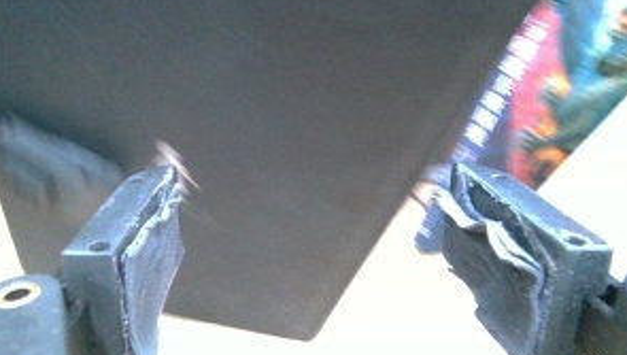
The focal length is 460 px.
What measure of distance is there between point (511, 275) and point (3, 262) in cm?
23.6

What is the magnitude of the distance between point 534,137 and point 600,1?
7.4 centimetres

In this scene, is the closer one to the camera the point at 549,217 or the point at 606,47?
the point at 549,217

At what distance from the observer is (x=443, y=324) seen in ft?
0.892

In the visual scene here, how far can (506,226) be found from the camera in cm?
8.0

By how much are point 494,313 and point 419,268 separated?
0.219 metres

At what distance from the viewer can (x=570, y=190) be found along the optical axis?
22.9 centimetres

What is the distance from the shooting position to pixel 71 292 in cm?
6.3

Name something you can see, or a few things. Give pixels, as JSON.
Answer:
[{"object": "dark cover", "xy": [251, 66]}]

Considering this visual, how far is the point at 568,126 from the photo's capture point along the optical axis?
10.58 inches

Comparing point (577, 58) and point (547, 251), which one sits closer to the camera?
point (547, 251)

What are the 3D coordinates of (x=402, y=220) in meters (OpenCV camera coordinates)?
(0.061, 0.029, 0.326)

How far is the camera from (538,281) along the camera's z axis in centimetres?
7.2

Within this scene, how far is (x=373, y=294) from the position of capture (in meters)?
0.273

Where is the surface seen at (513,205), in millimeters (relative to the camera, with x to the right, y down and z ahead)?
(33, 5, 79)

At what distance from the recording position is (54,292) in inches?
2.36

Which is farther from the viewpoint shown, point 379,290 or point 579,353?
point 379,290

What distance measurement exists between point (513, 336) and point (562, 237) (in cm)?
2.0
